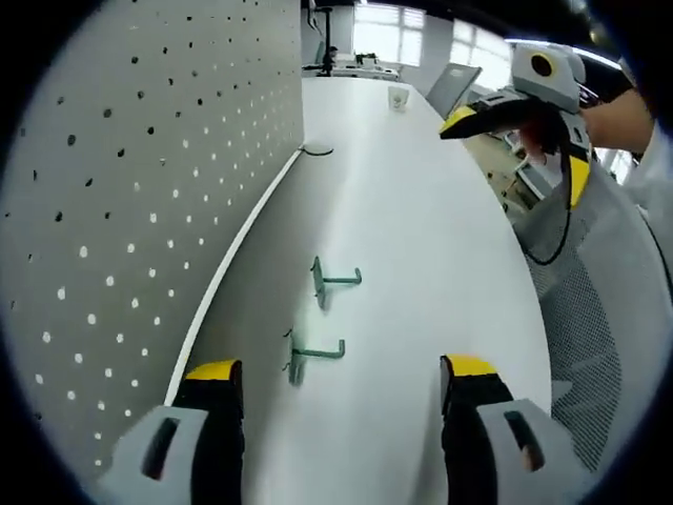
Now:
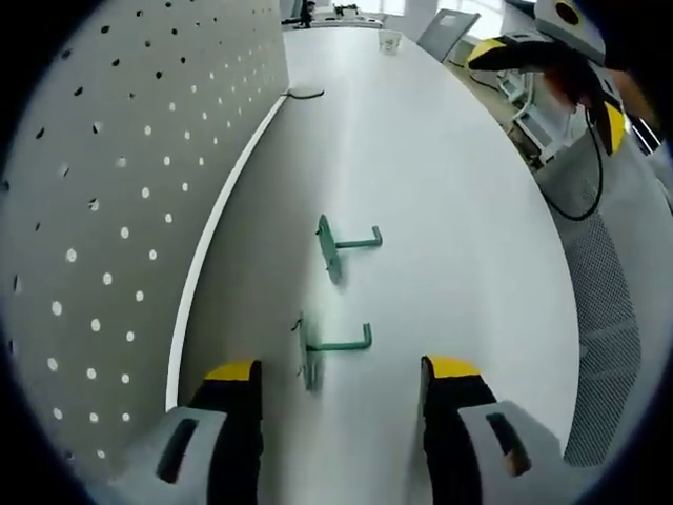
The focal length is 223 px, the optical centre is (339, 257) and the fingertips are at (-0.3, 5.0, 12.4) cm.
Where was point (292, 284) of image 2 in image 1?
[288, 304]
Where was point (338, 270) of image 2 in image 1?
[323, 298]
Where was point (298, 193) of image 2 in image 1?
[300, 237]
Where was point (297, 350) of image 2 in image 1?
[286, 350]
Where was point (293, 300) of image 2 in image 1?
[287, 315]
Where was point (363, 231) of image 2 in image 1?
[347, 271]
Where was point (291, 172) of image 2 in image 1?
[297, 220]
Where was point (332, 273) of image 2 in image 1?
[319, 299]
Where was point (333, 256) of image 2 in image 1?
[321, 287]
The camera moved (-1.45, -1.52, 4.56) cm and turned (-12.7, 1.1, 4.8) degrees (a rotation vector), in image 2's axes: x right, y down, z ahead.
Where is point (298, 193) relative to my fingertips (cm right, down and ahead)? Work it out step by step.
In image 1: (300, 237)
Lens distortion: small
Corrected for the turn = (300, 237) rotated by (12.7, -1.1, -4.8) degrees = (290, 189)
Parallax in x = 290 − 298 = -8 px, too small to triangulate
Depth by eye ≈ 17.7 cm
Right of the camera ≈ -3.5 cm
Down from the camera ≈ -5.3 cm
From the fingertips = (right, down, depth) − fingertips = (-3.5, -5.3, 17.7) − (-0.3, 5.0, 12.4) = (-3.2, -10.3, 5.3) cm
Is that point where the fingertips would close? no
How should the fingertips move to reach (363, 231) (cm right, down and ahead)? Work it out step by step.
In image 1: (347, 271)
Lens distortion: small
Corrected for the turn = (347, 271) rotated by (12.7, -1.1, -4.8) degrees = (342, 221)
Parallax in x = 342 − 363 = -21 px
Pixels from centre = 342 − 339 = 3 px
Depth = (focal length × move right − pixels from centre × move ahead) ÷ parallax = (223 × (-1.45) − 3 × 4.56) ÷ (-21) = (-323.35 − 13.68) ÷ (-21) = -337.03 ÷ (-21) = 16.0 cm
Right of the camera = (x − centre x) × depth ÷ focal length = (363 − 339) × 16.0 ÷ 223 = 1.7 cm
Down from the camera = (y − centre y) × depth ÷ focal length = (231 − 257) × 16.0 ÷ 223 = -1.9 cm
From the fingertips = (right, down, depth) − fingertips = (1.7, -1.9, 16.0) − (-0.3, 5.0, 12.4) = (2.0, -6.9, 3.6) cm
Is that point where the fingertips would close? no
